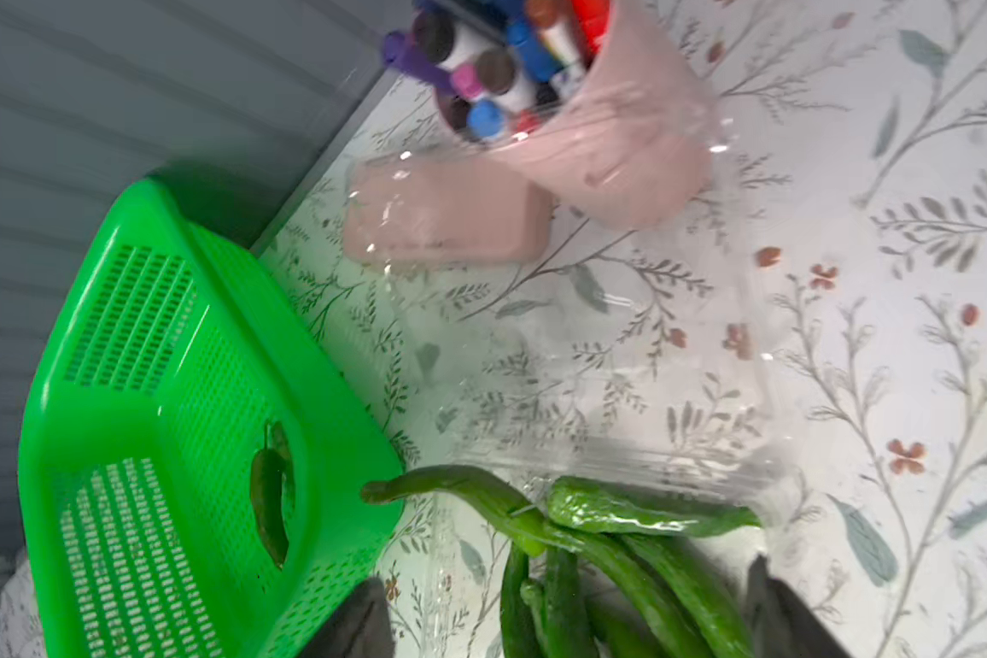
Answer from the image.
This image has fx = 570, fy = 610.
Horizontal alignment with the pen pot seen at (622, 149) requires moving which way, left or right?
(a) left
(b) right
b
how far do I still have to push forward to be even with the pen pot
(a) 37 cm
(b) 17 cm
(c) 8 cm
b
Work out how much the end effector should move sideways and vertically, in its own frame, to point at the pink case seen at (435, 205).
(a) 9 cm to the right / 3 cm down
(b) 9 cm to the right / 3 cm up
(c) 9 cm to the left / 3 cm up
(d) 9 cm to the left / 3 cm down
d
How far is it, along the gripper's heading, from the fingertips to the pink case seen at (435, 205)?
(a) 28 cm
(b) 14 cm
a
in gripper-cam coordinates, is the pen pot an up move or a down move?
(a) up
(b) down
a
